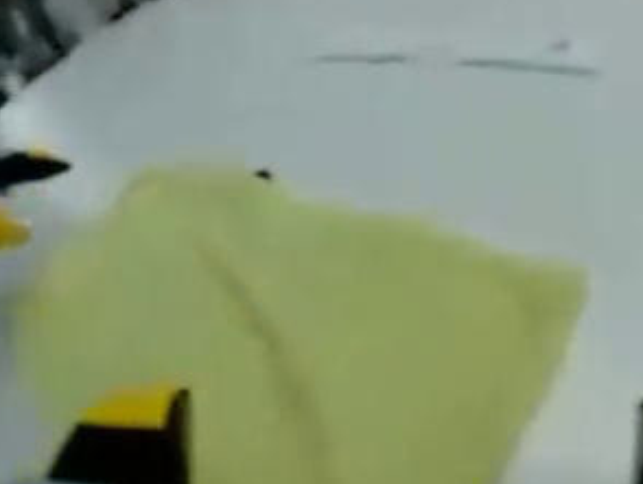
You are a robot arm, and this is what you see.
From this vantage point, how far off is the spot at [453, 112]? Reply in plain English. The depth is 305 millimeters.
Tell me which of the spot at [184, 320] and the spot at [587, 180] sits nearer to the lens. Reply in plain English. It's the spot at [587, 180].
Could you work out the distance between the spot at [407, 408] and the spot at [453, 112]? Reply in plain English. 216 millimeters
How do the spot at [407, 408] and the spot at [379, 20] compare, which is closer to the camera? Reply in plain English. The spot at [407, 408] is closer.
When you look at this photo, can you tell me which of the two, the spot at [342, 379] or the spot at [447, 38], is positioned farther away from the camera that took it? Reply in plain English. Probably the spot at [447, 38].
